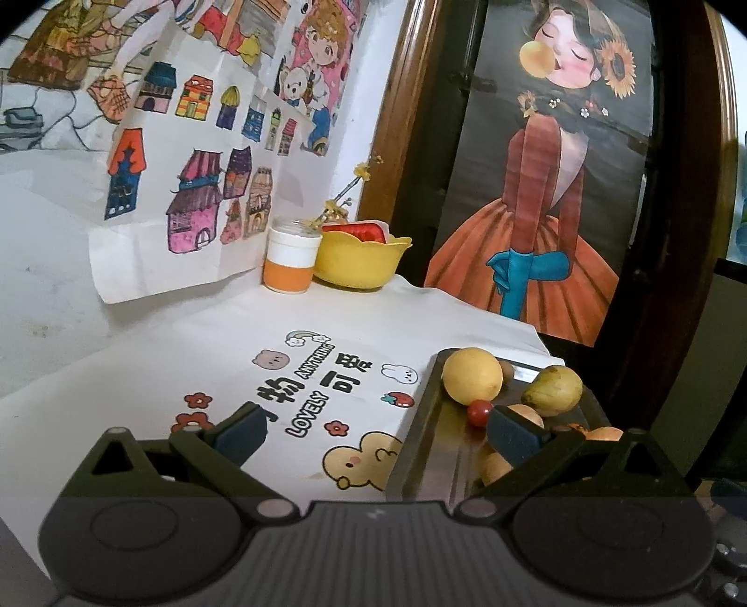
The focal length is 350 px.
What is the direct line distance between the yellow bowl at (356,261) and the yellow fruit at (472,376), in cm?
From the yellow bowl to the yellow fruit it is 33 centimeters.
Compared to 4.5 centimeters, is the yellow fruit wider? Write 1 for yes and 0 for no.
1
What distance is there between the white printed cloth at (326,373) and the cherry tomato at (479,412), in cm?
Straight-line distance, the white printed cloth to the cherry tomato: 15 centimeters.
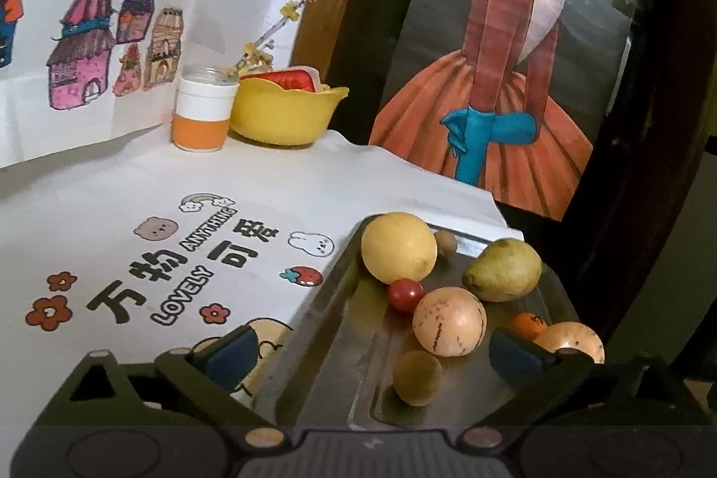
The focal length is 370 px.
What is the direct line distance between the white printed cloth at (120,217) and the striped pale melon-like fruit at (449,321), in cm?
From the white printed cloth to the striped pale melon-like fruit at (449,321) it is 27 centimeters.
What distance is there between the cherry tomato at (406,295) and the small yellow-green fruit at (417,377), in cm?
Straight-line distance, the cherry tomato to the small yellow-green fruit at (417,377): 8 centimeters.
